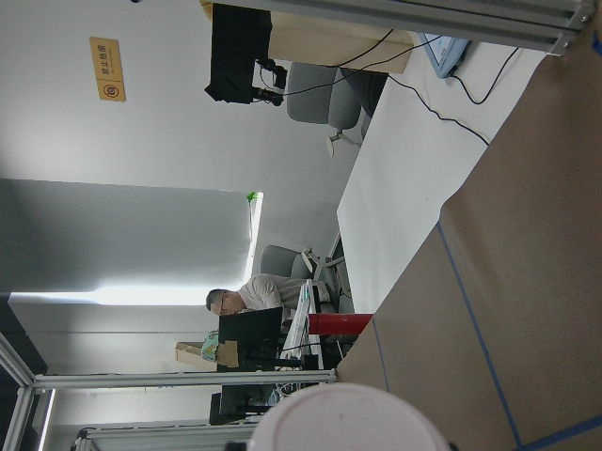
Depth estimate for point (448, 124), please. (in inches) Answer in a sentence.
From where the picture was taken, point (448, 124) is about 39.5 inches away.
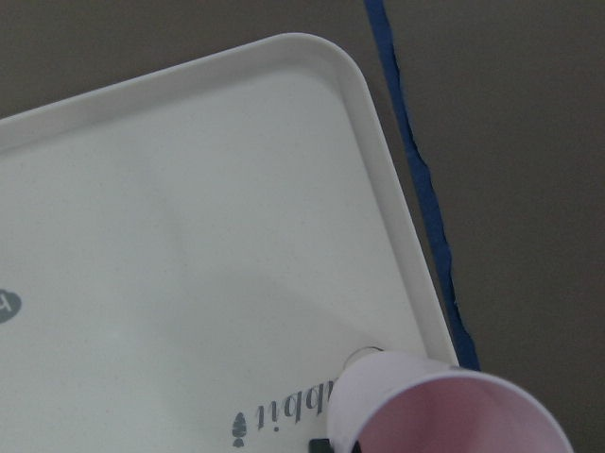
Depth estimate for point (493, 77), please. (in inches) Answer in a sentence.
From where the picture was taken, point (493, 77) is about 9.2 inches away.
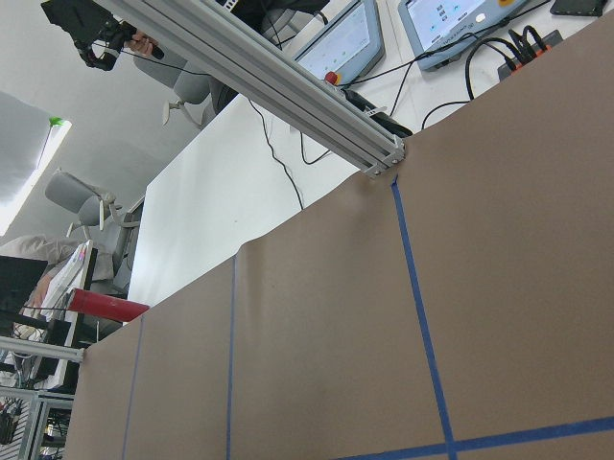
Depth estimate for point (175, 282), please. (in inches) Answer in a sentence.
From where the picture was taken, point (175, 282) is about 51.3 inches away.
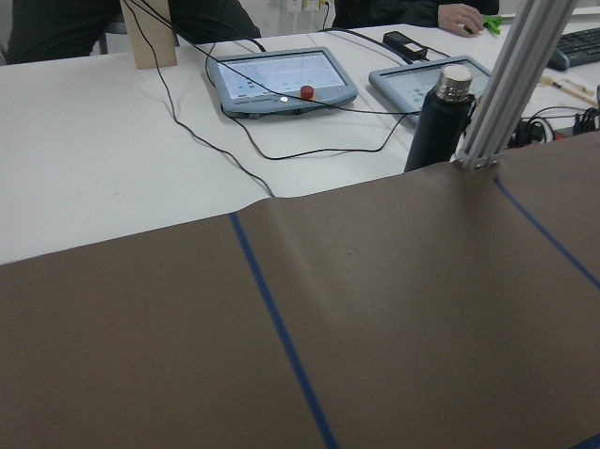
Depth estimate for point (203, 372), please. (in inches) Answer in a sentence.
From where the picture was taken, point (203, 372) is about 17.2 inches away.
